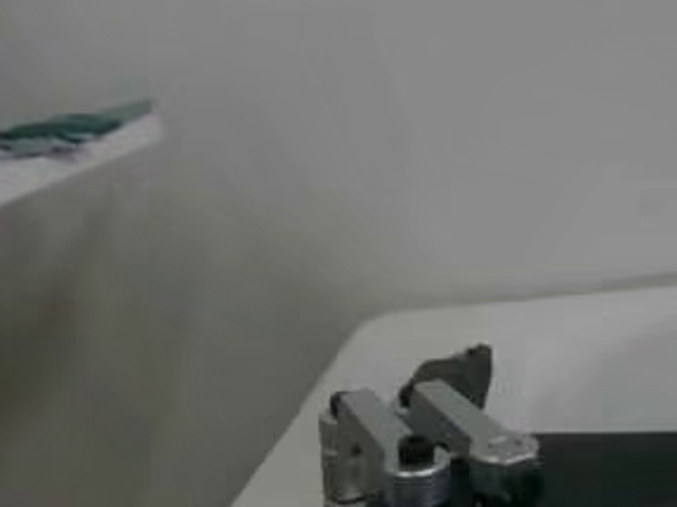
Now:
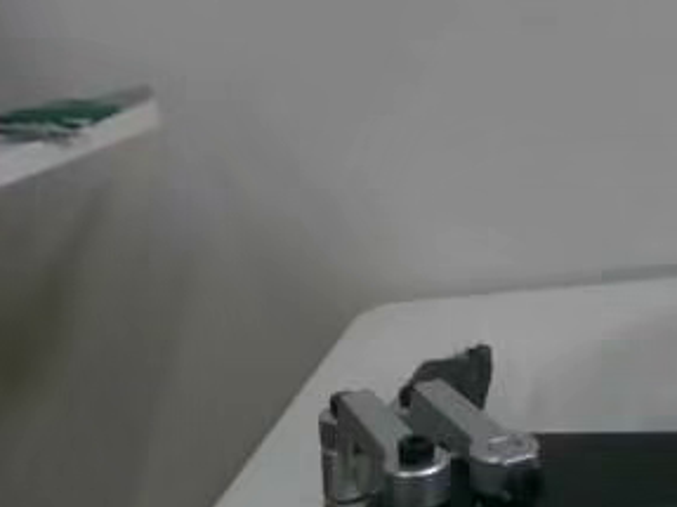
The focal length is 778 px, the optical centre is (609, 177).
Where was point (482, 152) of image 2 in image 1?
[484, 161]
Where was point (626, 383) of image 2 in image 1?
[630, 392]
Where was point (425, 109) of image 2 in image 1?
[427, 119]
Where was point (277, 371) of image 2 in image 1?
[281, 380]
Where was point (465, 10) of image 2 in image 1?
[467, 20]
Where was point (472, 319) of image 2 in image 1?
[476, 328]
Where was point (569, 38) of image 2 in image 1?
[570, 47]
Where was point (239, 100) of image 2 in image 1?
[241, 110]
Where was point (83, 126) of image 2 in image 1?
[87, 140]
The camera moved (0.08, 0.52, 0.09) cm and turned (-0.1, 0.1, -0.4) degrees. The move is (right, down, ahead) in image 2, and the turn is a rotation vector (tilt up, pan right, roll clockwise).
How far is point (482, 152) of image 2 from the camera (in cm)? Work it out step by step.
In image 1: (484, 161)
Lens distortion: small
With the camera's turn undone = (484, 161) rotated by (0.1, -0.1, 0.4) degrees = (483, 159)
Parallax in y = 159 − 152 = 7 px, too small to triangulate
Estimated depth ≈ 64.1 cm
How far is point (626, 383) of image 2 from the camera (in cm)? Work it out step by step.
In image 1: (630, 392)
Lens distortion: small
With the camera's turn undone = (630, 392) rotated by (0.1, -0.1, 0.4) degrees = (627, 391)
Parallax in y = 391 − 383 = 8 px, too small to triangulate
Estimated depth ≈ 51.2 cm
